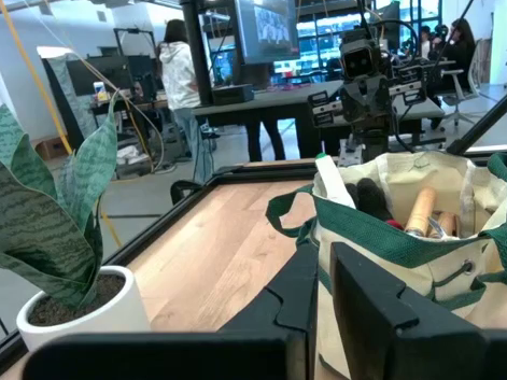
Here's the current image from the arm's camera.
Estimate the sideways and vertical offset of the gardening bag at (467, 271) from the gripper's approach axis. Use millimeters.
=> right: 98 millimeters; down: 60 millimeters
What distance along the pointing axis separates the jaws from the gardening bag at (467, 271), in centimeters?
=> approx. 8.4 centimeters
